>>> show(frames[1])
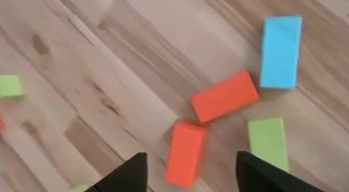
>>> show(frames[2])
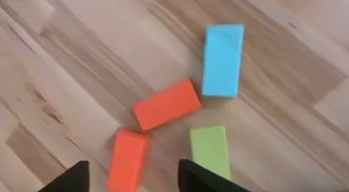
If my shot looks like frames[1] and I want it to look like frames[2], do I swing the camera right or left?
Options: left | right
right
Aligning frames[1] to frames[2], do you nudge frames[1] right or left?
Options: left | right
left
